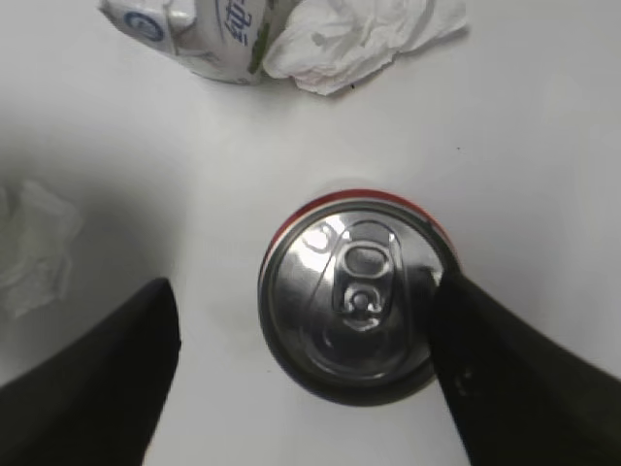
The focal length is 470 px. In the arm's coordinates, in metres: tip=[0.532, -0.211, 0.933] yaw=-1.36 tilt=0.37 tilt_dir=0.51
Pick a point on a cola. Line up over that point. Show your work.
Cola: at (351, 294)
Spot straight below the gripper: (308, 313)
Gap right in the picture ≈ 0.011 m
Gap up in the picture ≈ 0.005 m
Picture right, in the arm's axes = (cos(yaw), sin(yaw)) = (cos(-1.36), sin(-1.36)) = (0.209, -0.978)
Picture up, in the arm's axes = (-sin(yaw), cos(yaw)) = (0.978, 0.209)
Move = gap right * picture right + gap up * picture up = 0.011 * (0.209, -0.978) + 0.005 * (0.978, 0.209) = (0.007, -0.010) m
Goal = tip + move = (0.532, -0.211) + (0.007, -0.010) = (0.539, -0.221) m
Length of the move = sqrt(0.007^2 + (-0.010)^2) = 0.012 m
Lined up before moving (within 0.02 m)? 0.012 < 0.02, so yes
